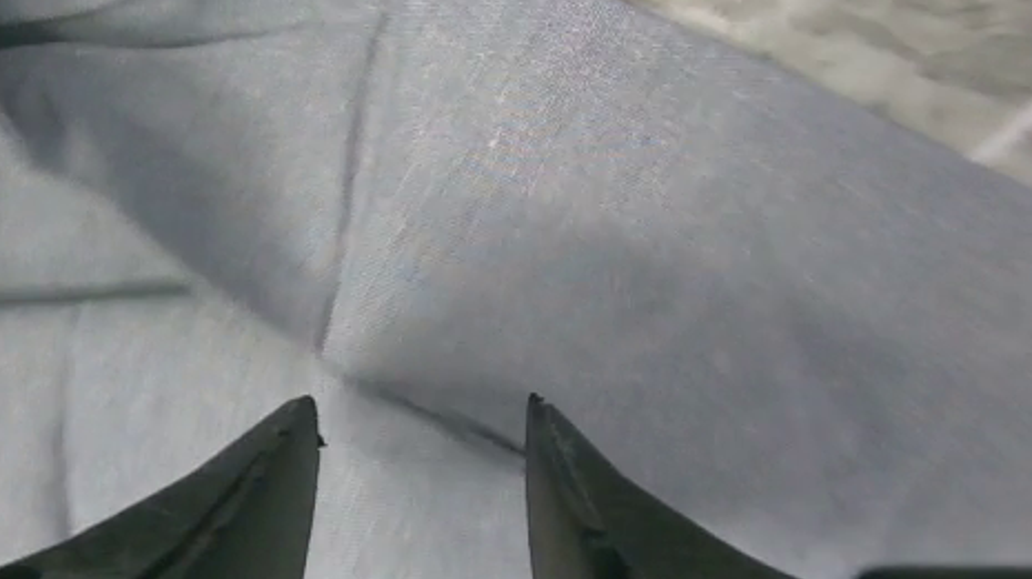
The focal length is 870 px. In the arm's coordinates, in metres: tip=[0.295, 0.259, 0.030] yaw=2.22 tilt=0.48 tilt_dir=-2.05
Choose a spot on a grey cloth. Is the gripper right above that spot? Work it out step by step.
Grey cloth: at (269, 138)
Spot straight below the gripper: (442, 370)
Offset right in the picture ≈ -0.030 m
Offset up in the picture ≈ 0.044 m
Picture right, in the arm's axes = (cos(yaw), sin(yaw)) = (cos(2.22), sin(2.22)) = (-0.605, 0.797)
Picture up, in the arm's axes = (-sin(yaw), cos(yaw)) = (-0.797, -0.605)
Move = offset right × picture right + offset up × picture up = -0.030 × (-0.605, 0.797) + 0.044 × (-0.797, -0.605) = (-0.017, -0.051) m
New position = tip + move = (0.295, 0.259) + (-0.017, -0.051) = (0.278, 0.208) m
Length of the move = √((-0.017)² + (-0.051)²) = 0.054 m
Lined up (within 0.02 m)? 0.054 ≥ 0.02, so no
